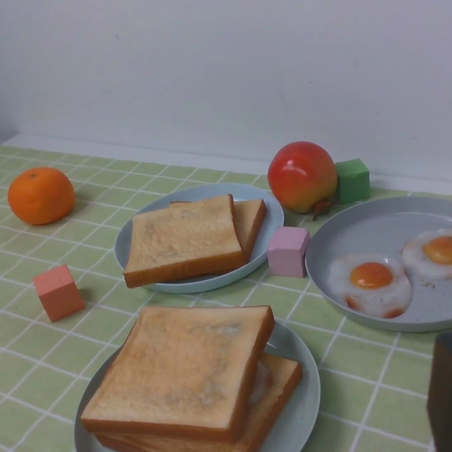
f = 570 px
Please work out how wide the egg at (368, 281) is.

around 74 mm

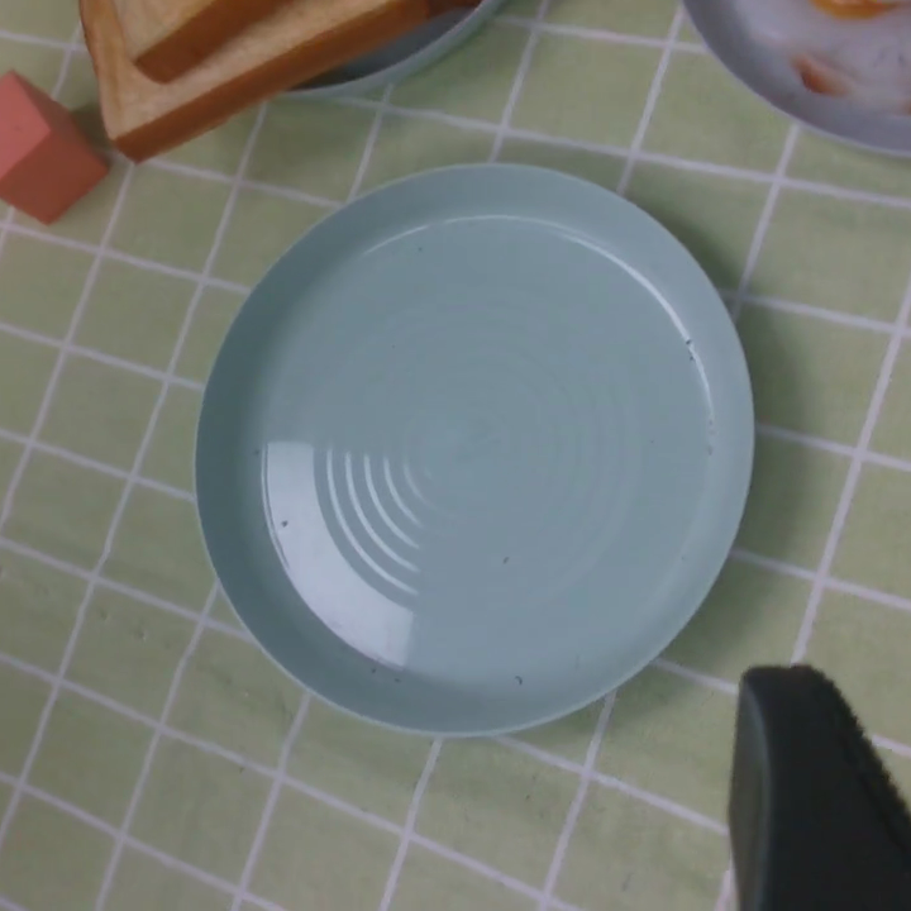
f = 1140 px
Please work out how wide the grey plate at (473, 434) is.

around 185 mm

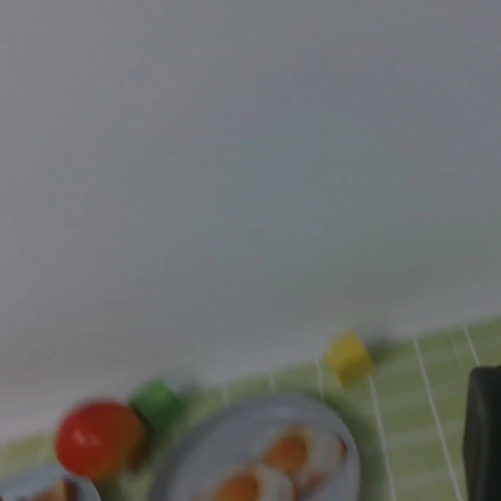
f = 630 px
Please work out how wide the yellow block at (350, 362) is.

around 36 mm

